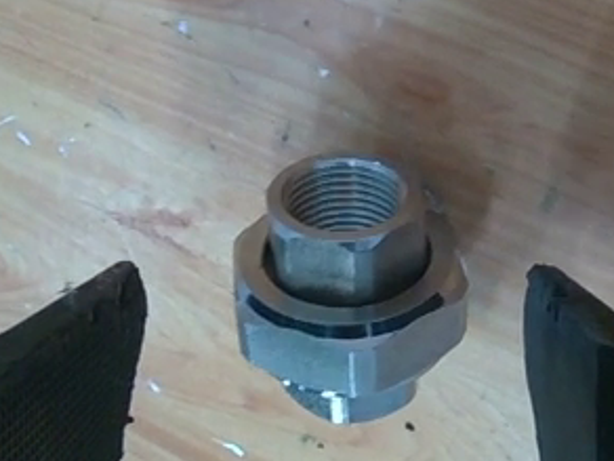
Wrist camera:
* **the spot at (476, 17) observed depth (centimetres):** 14.4
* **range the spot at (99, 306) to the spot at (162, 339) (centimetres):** 10.7
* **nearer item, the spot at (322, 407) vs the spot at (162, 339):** spot at (322, 407)
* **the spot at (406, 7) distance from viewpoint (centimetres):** 14.8
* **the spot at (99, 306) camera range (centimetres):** 12.6
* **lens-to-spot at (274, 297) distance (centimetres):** 15.0
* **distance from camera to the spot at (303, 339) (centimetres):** 14.6
